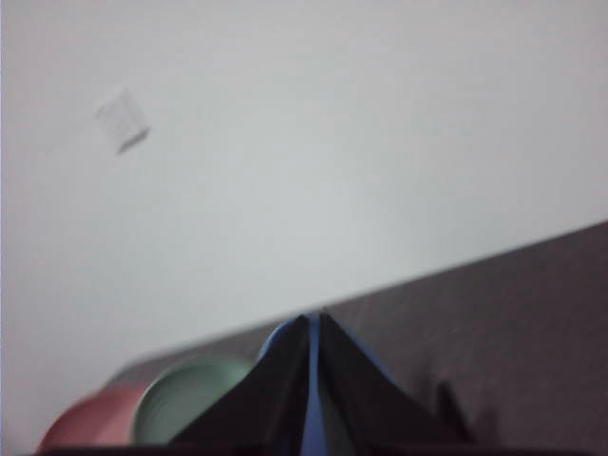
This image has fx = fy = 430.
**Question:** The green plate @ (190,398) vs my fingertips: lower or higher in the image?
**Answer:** The green plate @ (190,398) is lower in the image.

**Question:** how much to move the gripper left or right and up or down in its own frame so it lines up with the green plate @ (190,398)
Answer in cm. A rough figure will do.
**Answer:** Shift 13 cm left and 27 cm down.

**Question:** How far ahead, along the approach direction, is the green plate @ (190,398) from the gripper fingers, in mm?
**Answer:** Still 262 mm.

